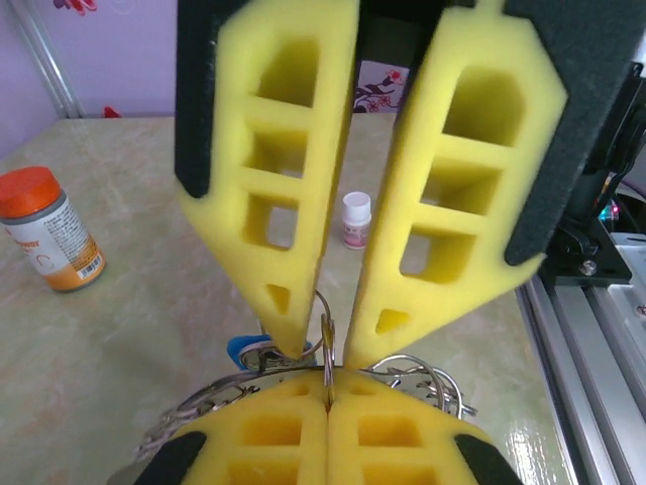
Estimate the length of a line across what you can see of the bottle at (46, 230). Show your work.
Real size: about 11.5 cm
Edge pixels: (10, 172), (81, 287)
Size in pixels = sqrt((81 - 10)^2 + (287 - 172)^2) = 135 px
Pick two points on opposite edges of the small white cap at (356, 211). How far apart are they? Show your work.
Real size: about 2.9 cm
Edge pixels: (356, 192), (356, 222)
Size in pixels = 222 - 192 = 30 px
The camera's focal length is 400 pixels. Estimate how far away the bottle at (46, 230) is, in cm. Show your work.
Depth = focal length * real size / size in pixels = 400 * 11.5 / 135 = 34.1 cm
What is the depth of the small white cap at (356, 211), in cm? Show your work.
Depth = focal length * real size / size in pixels = 400 * 2.9 / 30 = 38.7 cm
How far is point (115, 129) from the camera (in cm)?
66.7
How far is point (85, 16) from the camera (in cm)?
65.2
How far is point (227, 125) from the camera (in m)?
0.061
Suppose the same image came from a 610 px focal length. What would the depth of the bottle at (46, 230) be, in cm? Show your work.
Depth = focal length * real size / size in pixels = 610 * 11.5 / 135 = 52.0 cm
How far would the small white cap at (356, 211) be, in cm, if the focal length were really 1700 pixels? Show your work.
Depth = focal length * real size / size in pixels = 1700 * 2.9 / 30 = 164.3 cm
